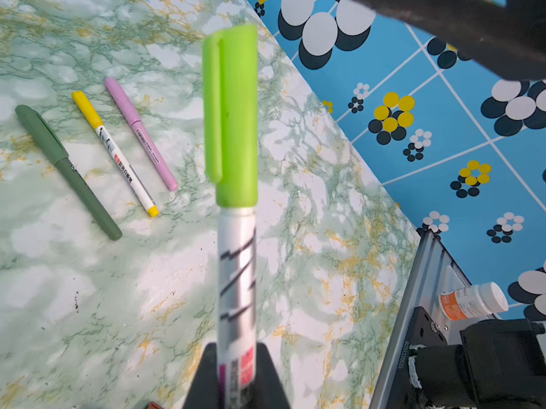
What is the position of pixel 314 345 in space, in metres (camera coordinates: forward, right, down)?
(0.342, 0.044, 0.147)

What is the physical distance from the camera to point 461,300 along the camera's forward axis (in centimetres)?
52.5

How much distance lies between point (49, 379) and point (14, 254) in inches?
3.39

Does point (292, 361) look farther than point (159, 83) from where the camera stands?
No

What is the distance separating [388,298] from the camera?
0.469 m

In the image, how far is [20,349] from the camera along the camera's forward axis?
0.177 meters

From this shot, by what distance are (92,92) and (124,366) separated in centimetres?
25.2

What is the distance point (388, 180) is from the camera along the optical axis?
2.198ft

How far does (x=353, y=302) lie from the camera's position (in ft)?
1.364

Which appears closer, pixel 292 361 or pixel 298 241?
pixel 292 361

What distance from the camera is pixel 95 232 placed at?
0.769 ft

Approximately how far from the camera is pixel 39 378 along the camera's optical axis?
0.587 feet

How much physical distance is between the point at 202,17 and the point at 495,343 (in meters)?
0.581

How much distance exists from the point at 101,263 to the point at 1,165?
0.109 meters

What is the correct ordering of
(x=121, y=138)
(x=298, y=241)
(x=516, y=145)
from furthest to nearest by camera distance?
1. (x=516, y=145)
2. (x=298, y=241)
3. (x=121, y=138)

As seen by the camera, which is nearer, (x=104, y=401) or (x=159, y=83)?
(x=104, y=401)

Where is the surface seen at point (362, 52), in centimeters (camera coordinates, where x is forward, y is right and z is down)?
(60.1, 17.5, -28.6)

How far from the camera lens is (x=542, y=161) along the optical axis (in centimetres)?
54.2

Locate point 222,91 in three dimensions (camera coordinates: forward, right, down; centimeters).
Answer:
(6.5, -1.2, -2.4)

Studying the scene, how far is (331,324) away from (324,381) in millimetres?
60

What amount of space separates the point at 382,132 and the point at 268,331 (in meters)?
0.481

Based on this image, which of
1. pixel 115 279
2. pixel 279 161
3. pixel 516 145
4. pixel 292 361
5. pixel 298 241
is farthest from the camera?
pixel 516 145

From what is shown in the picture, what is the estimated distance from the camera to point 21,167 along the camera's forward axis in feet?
0.704
